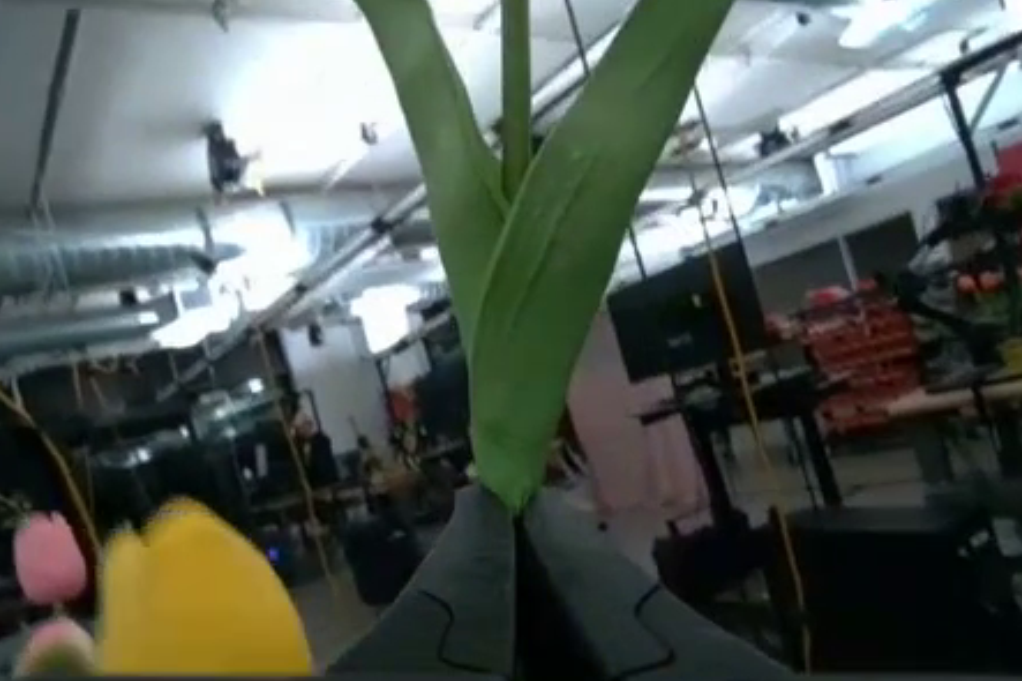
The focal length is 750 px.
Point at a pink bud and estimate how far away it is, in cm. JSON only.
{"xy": [49, 555], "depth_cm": 41.1}
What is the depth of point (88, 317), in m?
5.225
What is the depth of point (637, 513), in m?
5.263
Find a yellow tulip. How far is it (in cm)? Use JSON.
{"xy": [197, 619], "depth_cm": 12.3}
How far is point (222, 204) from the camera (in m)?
4.942
